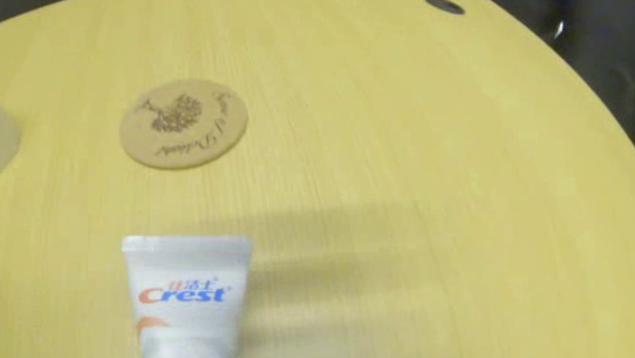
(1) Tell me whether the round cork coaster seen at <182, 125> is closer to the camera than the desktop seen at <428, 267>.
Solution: no
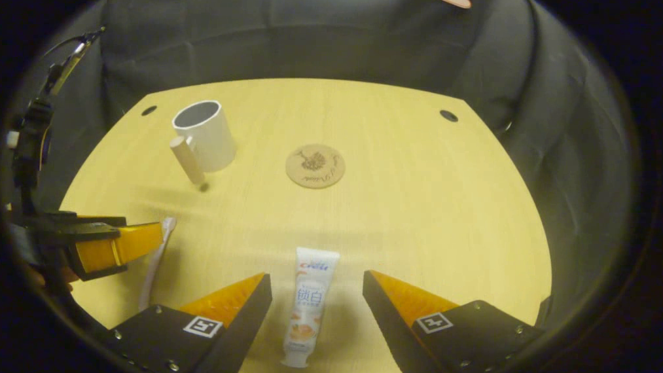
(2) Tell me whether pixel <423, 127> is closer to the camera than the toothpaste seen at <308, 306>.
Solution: no
